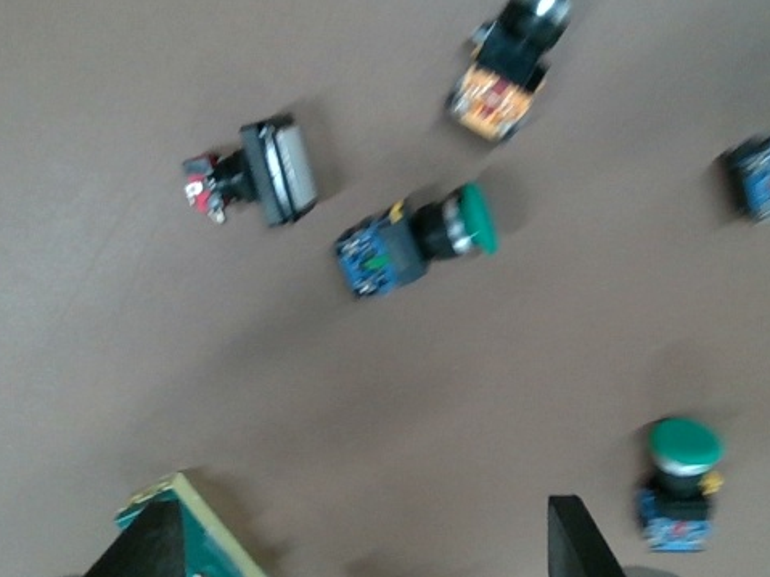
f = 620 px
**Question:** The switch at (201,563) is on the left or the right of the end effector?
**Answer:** left

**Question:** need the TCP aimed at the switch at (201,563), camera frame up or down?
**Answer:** down

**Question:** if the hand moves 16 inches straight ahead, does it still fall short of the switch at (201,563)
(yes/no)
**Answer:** no

